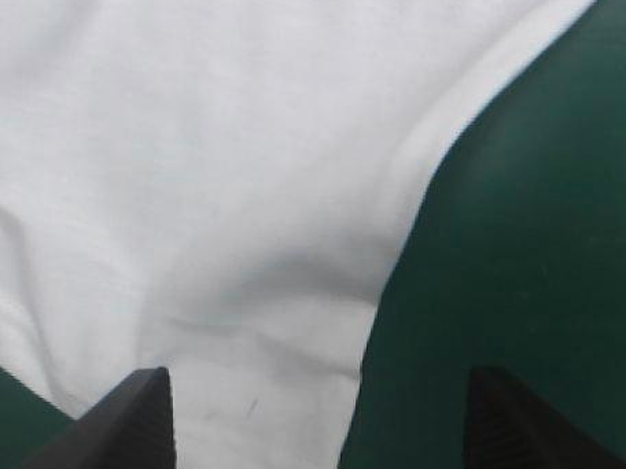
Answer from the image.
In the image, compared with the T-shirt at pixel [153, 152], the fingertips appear lower.
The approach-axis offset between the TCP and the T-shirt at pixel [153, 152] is 0.070 m.
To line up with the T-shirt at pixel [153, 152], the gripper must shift left.
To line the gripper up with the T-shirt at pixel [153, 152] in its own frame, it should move 0.041 m to the left and 0.032 m up.
